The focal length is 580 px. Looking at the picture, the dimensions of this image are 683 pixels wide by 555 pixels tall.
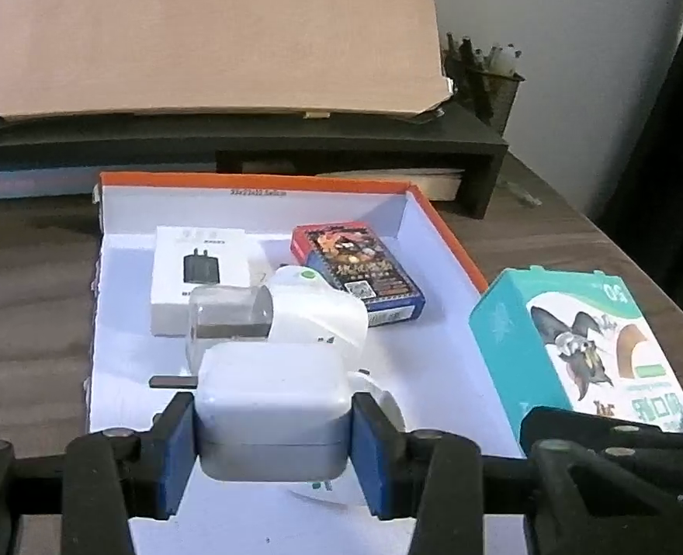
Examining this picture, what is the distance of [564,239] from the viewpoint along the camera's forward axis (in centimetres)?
52.2

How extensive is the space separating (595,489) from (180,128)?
0.350 m

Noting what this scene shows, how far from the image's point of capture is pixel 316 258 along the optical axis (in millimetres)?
378

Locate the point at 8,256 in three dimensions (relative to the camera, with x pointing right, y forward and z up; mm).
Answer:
(-224, 346, 14)

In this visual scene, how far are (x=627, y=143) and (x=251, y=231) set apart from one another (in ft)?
2.432

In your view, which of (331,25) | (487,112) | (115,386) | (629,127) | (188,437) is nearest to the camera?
(188,437)

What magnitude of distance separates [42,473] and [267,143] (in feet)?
1.074

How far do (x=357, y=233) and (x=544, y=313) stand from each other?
229mm

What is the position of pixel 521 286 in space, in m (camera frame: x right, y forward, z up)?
(0.063, 0.197, -0.003)

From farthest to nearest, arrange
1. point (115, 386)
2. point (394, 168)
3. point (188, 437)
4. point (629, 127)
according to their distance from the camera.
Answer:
point (629, 127) > point (394, 168) > point (115, 386) > point (188, 437)

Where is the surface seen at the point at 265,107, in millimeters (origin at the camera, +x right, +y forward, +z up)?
(-53, 400, 122)

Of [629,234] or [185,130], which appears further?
[629,234]

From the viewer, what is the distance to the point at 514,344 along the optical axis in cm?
19.3

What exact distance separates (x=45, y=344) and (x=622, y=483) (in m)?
0.301

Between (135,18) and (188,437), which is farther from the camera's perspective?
(135,18)

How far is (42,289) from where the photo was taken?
32.9 cm

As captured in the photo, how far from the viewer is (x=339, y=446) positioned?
0.459 feet

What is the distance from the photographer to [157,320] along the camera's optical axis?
309 millimetres

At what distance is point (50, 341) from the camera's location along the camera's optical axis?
29.9 centimetres

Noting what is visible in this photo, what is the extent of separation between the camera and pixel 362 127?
0.428m

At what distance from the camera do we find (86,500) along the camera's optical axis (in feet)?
0.247

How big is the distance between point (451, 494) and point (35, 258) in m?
0.349

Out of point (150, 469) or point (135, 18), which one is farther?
point (135, 18)
